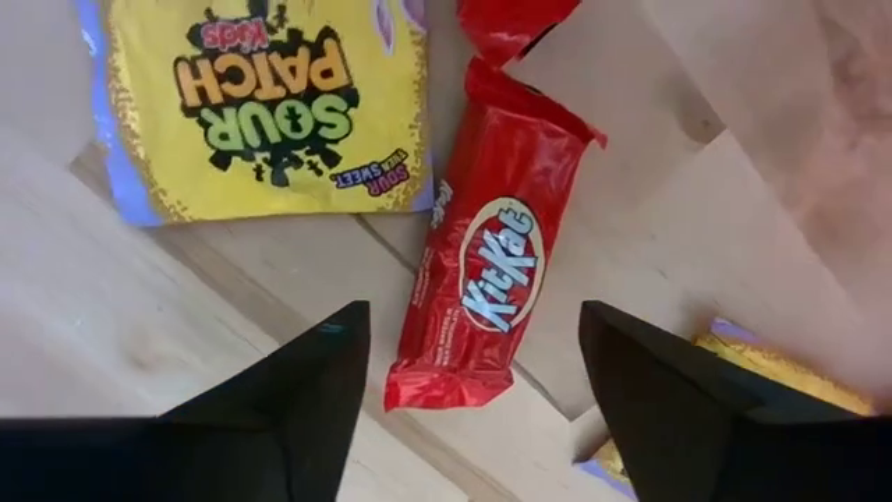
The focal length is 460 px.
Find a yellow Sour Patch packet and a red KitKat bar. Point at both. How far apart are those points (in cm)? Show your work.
Yellow Sour Patch packet: pixel (266, 103), depth ≈ 10.6 cm
Red KitKat bar: pixel (481, 285), depth ≈ 11.7 cm
Difference across the image ≈ 6.7 cm
Depth difference = 11.7 - 10.6 = 1.1 cm
Straight-line distance = √(difference across the image² + depth difference²) = √(6.7² + 1.1²) = 6.8 cm
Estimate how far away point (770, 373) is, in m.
0.128
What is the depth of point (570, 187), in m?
0.116
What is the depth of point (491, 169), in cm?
10.9
